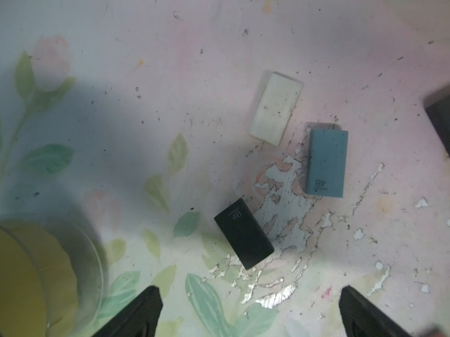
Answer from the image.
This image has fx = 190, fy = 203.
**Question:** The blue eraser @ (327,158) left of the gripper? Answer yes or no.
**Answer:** no

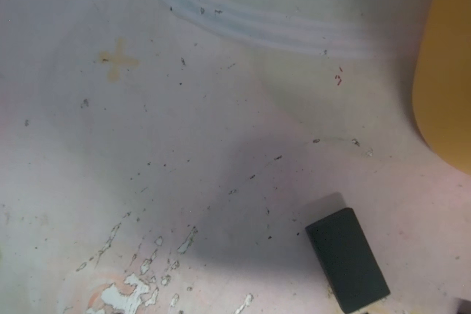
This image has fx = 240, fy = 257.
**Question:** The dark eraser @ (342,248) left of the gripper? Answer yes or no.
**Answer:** no

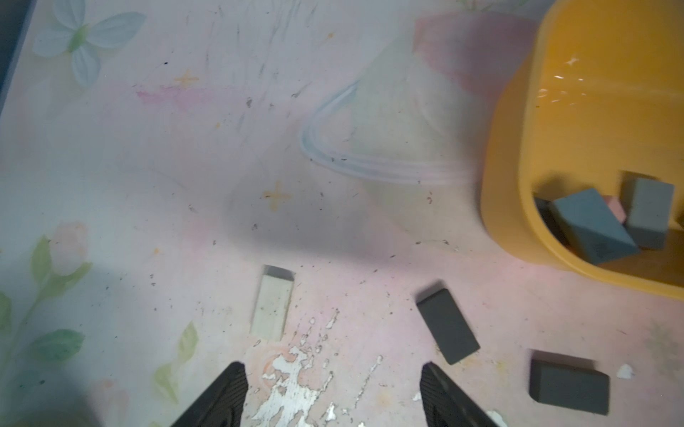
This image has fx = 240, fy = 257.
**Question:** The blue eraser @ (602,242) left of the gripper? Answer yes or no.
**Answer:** no

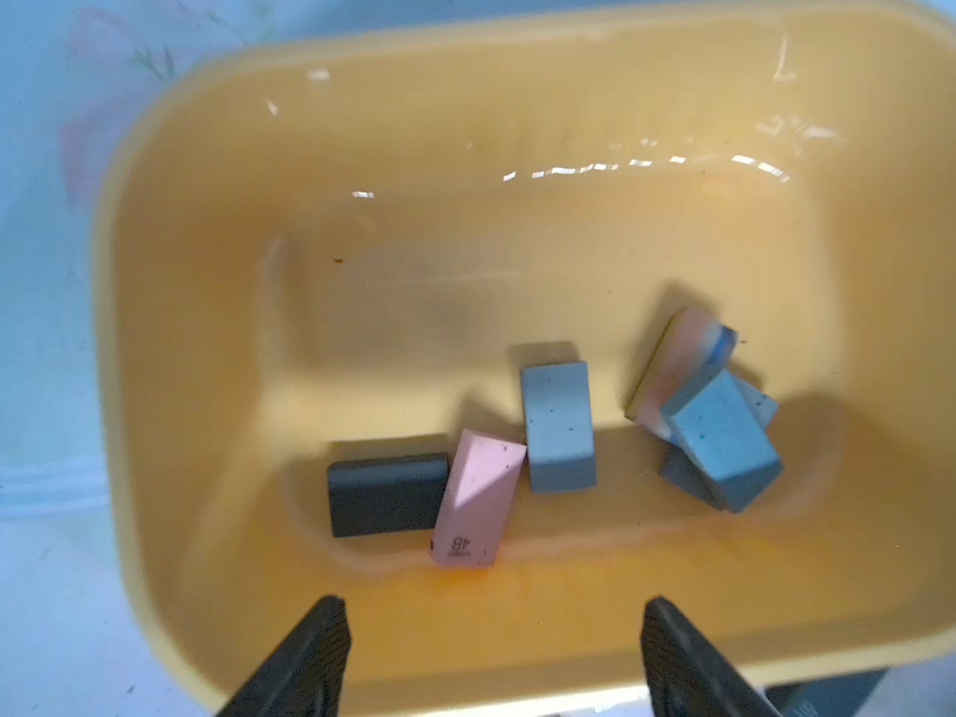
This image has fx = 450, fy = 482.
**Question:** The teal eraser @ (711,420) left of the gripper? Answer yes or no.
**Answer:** no

